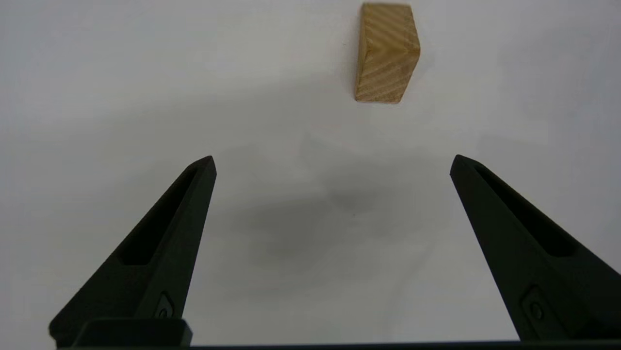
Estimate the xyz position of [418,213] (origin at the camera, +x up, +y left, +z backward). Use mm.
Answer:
(-21, -63, -189)

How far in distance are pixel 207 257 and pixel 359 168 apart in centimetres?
10.7

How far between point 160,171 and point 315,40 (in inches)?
4.35

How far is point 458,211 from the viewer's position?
19.0 centimetres

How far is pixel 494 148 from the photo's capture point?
18.0cm

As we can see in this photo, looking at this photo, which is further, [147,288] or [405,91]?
[405,91]

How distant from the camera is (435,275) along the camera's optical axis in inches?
7.97

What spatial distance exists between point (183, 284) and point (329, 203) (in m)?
0.11

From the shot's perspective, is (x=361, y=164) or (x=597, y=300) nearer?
(x=597, y=300)

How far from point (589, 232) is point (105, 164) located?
29.7 centimetres

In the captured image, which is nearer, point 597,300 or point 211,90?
point 597,300

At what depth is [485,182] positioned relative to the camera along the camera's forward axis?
10.5 centimetres

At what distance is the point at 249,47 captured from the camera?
0.16m

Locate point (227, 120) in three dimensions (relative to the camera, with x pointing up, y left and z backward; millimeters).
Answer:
(31, 47, -169)

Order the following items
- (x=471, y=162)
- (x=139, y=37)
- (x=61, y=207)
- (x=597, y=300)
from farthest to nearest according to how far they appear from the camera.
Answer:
(x=61, y=207), (x=139, y=37), (x=471, y=162), (x=597, y=300)

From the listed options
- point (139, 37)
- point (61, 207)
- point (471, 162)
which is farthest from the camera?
point (61, 207)

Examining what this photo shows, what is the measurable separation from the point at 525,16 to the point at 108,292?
0.689ft

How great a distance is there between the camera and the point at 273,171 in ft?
0.58

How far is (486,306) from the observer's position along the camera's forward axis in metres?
0.21

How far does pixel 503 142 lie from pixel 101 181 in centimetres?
23.0

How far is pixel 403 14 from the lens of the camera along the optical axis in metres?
0.15

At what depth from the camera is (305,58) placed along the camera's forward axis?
162mm

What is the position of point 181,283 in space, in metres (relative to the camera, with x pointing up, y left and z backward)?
(-0.029, 0.037, -0.086)
